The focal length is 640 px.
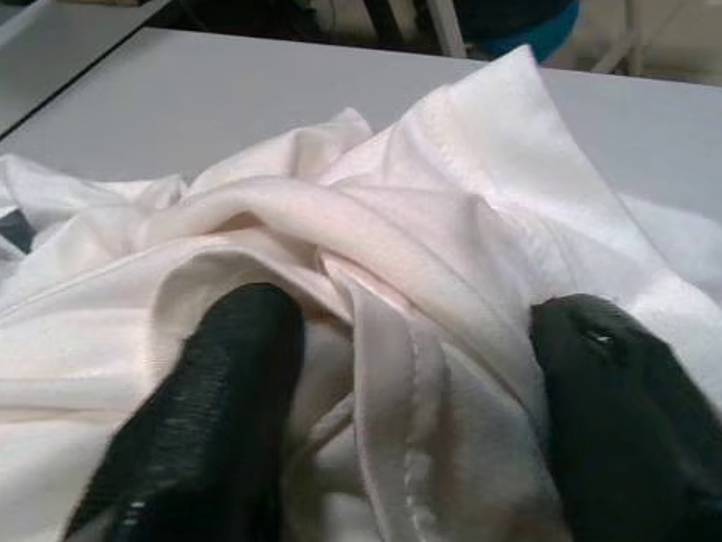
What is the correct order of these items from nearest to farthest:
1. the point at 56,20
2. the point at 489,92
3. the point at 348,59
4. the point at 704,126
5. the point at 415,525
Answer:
the point at 415,525
the point at 489,92
the point at 704,126
the point at 348,59
the point at 56,20

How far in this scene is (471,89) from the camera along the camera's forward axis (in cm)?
13.4

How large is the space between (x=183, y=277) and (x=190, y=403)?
0.133 feet

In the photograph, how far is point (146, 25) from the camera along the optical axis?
63.8 centimetres

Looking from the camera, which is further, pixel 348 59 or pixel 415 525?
pixel 348 59

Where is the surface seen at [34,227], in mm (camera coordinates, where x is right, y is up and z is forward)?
(-198, 26, 379)

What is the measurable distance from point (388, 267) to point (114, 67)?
1.872ft

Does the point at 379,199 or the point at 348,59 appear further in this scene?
the point at 348,59

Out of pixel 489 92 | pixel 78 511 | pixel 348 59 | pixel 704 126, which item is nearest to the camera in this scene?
pixel 78 511

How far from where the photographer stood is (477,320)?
0.088 m

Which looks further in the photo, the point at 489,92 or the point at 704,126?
the point at 704,126

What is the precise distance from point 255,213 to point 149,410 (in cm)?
4.8

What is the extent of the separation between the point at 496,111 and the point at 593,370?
7.2cm

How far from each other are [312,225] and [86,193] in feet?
1.065

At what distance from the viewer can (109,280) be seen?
4.41 inches

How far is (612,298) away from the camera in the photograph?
11.1 centimetres

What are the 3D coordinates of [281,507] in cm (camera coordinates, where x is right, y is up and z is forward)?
(-1.0, -2.9, 7.8)

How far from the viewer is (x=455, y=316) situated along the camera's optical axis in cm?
8.8

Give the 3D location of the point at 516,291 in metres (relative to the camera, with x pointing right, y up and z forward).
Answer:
(0.025, -0.003, 0.102)

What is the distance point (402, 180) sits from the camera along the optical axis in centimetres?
13.5

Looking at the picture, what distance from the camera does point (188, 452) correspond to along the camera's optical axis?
0.199 feet

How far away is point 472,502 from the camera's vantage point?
0.274 ft

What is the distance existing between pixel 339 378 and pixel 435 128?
67mm
